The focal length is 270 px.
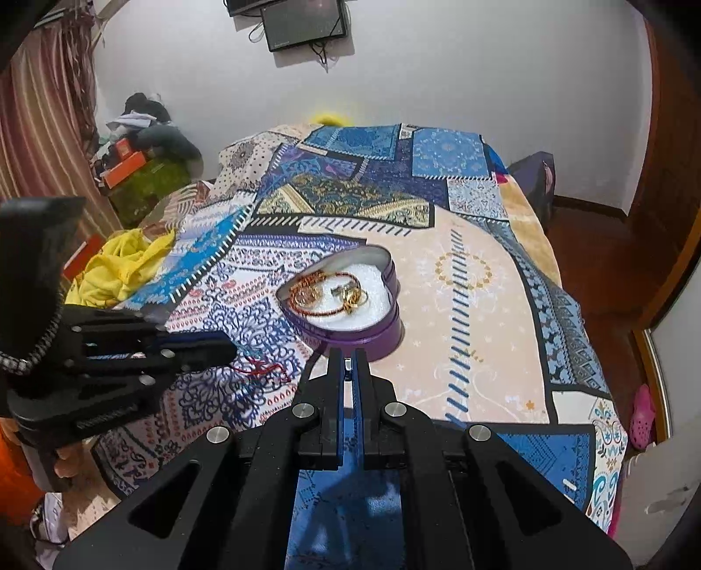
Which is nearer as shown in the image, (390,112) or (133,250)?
(133,250)

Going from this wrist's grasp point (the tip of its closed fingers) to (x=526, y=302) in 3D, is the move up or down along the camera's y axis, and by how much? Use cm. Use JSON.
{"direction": "up", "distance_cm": 2.6}

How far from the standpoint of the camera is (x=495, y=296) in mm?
201

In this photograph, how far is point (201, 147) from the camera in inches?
56.61

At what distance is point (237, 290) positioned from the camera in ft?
0.917

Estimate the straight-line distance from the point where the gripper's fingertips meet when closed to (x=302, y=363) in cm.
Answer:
7.4

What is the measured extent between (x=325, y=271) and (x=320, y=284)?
17 mm

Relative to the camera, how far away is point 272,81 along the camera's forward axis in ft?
3.604

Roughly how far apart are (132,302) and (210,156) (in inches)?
62.13

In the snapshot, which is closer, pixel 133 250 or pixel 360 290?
pixel 360 290

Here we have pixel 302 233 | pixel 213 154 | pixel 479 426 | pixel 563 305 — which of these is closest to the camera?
pixel 479 426

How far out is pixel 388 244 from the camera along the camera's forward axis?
0.289m

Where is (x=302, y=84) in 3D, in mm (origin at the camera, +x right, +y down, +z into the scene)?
(-201, -1071, 1107)

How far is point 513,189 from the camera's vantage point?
49.0 centimetres

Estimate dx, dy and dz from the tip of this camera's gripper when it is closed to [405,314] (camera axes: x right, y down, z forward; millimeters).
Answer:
(49, -18, 79)

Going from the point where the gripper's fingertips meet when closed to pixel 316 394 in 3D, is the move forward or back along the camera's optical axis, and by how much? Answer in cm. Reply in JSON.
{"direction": "back", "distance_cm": 4.0}

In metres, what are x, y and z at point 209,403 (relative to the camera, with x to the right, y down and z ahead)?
(-0.103, 0.088, 0.181)

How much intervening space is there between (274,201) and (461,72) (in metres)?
1.276

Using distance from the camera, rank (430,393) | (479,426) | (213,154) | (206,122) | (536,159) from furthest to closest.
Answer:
(213,154), (206,122), (536,159), (430,393), (479,426)

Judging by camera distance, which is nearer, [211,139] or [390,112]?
[390,112]

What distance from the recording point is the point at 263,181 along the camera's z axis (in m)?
0.516

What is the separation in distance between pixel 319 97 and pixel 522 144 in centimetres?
113.7

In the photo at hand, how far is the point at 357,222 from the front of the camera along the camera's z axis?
12.30 inches

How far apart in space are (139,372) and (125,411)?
0.028 meters

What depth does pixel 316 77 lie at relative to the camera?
3.511ft

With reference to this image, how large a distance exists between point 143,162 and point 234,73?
0.724 m

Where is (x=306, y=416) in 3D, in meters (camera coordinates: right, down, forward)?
(-0.011, 0.038, 0.075)
